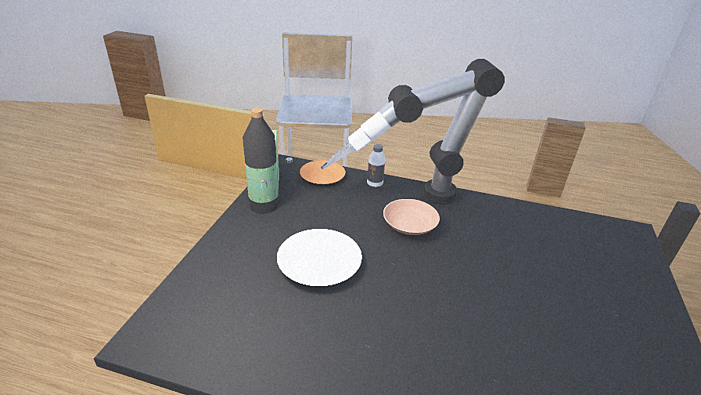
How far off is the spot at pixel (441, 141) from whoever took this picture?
approx. 141 centimetres
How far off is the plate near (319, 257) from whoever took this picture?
approx. 121 centimetres
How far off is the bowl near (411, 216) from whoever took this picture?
approx. 137 centimetres
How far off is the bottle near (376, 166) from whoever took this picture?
approx. 146 centimetres
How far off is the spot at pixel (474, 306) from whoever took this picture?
approx. 110 centimetres
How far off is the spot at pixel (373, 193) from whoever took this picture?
approx. 147 centimetres
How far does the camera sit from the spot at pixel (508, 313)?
approx. 108 centimetres
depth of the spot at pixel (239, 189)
approx. 286 centimetres
